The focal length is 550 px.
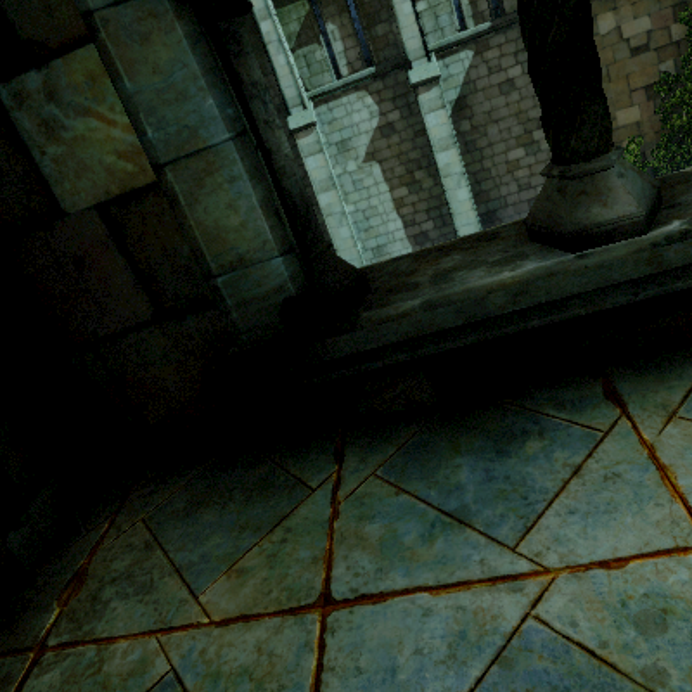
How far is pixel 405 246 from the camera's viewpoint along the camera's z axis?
1751 centimetres

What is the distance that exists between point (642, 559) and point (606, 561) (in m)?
0.07

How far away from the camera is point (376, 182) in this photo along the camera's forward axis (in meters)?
16.7

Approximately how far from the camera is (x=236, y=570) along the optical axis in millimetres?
1635

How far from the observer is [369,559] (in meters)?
1.51

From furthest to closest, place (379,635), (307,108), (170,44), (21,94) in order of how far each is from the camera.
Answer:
(307,108) → (21,94) → (170,44) → (379,635)

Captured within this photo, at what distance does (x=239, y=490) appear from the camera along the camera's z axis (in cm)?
193

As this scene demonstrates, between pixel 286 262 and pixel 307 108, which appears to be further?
pixel 307 108

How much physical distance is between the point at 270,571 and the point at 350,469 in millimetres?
399

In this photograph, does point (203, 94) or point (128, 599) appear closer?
point (203, 94)

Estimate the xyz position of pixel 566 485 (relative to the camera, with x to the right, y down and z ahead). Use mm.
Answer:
(562, 348, 1504)

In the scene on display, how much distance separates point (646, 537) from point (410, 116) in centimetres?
1626

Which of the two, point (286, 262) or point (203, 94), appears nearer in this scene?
point (203, 94)

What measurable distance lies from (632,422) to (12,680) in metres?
1.83

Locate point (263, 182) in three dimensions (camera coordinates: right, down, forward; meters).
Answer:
(-0.25, -0.50, 1.61)

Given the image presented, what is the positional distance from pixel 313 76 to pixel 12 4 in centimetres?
1582

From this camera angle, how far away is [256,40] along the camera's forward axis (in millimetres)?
15162

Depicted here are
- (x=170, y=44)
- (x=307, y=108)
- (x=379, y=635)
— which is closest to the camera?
(x=379, y=635)

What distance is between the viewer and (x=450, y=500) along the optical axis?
159cm

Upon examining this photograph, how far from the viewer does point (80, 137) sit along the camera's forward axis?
1.58 metres

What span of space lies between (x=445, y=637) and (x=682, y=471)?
0.70 metres

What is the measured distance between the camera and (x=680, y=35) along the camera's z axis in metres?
14.4

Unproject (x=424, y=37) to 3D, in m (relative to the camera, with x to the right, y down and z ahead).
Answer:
(2.15, -8.56, 14.57)
